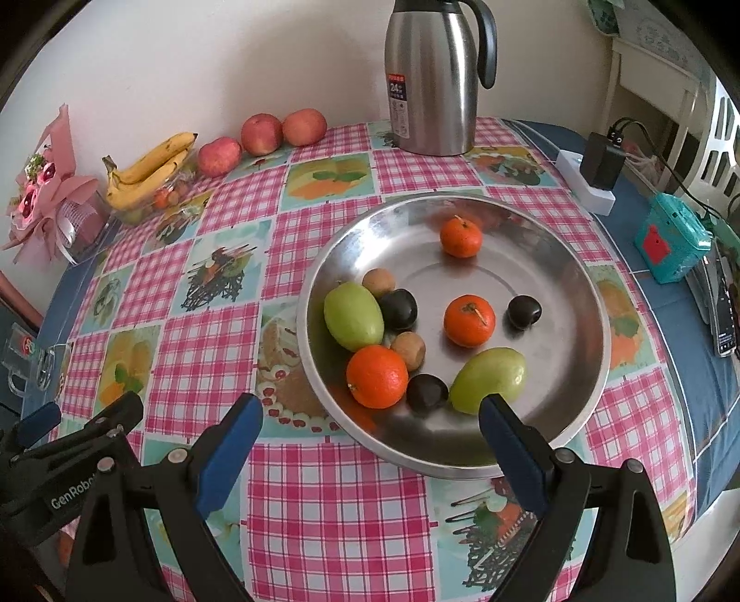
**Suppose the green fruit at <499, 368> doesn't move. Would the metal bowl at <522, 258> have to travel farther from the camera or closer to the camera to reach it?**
closer

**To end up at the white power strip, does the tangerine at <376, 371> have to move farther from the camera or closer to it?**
farther

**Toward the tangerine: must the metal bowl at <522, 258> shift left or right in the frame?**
left

